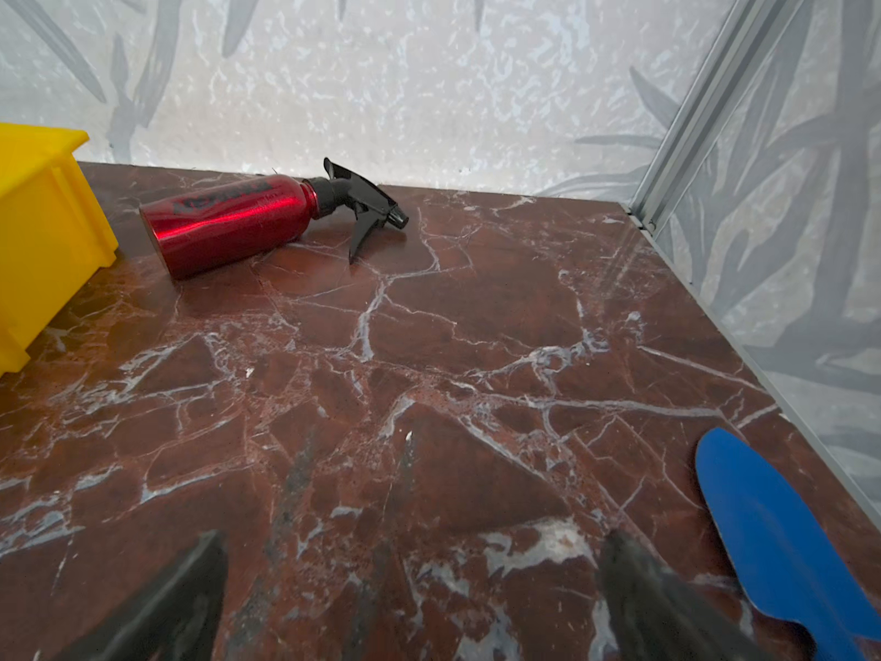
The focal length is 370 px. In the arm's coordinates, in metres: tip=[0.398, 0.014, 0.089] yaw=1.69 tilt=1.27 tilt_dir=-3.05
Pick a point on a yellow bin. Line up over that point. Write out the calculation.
Yellow bin: pixel (1, 230)
Going straight down, the gripper lands at: (389, 621)
Error right in the picture ~ -0.206 m
Error up in the picture ~ 0.140 m
Picture right, in the arm's axes = (cos(yaw), sin(yaw)) = (cos(1.69), sin(1.69)) = (-0.119, 0.993)
Picture up, in the arm's axes = (-sin(yaw), cos(yaw)) = (-0.993, -0.119)
Move = error right * picture right + error up * picture up = -0.206 * (-0.119, 0.993) + 0.140 * (-0.993, -0.119) = (-0.115, -0.221) m
New position = tip + move = (0.398, 0.014) + (-0.115, -0.221) = (0.283, -0.207) m
Length of the move = sqrt((-0.115)**2 + (-0.221)**2) = 0.249 m
Lined up to begin with (within 0.02 m)? 0.249 >= 0.02, so no
